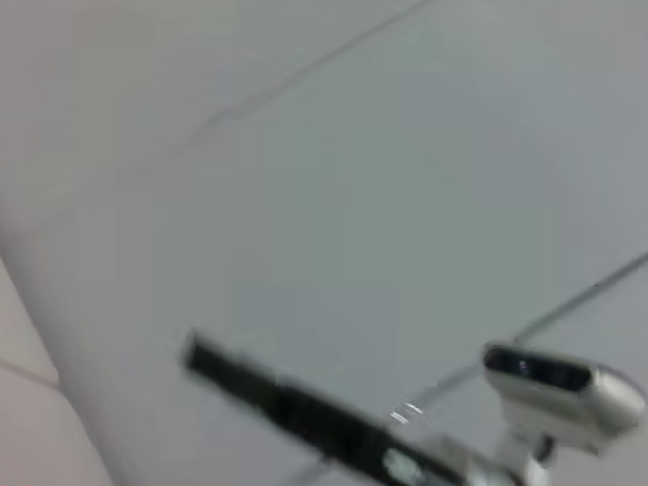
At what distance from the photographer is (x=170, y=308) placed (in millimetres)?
819

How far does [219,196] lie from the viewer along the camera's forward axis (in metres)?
0.851

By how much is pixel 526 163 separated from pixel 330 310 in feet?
0.874

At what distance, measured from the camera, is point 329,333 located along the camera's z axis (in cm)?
80.2

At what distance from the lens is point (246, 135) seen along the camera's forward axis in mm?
869

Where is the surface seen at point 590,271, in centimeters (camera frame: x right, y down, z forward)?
(27.6, 3.0, 80.4)

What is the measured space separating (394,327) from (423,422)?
10.1 cm

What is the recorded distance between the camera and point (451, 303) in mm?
803

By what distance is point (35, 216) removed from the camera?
2.813 feet

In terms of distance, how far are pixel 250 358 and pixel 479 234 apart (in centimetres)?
27.7

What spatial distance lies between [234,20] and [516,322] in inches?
18.57

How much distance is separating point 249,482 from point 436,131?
42.8 centimetres

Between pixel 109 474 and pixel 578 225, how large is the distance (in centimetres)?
54.9

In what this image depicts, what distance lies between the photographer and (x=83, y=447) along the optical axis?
0.721m

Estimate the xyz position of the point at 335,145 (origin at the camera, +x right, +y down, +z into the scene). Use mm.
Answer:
(13, -110, 860)

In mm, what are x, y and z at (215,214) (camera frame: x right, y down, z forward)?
(-120, -32, 846)

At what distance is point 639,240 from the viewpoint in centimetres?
81.0

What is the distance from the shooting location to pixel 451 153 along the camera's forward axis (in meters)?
0.850
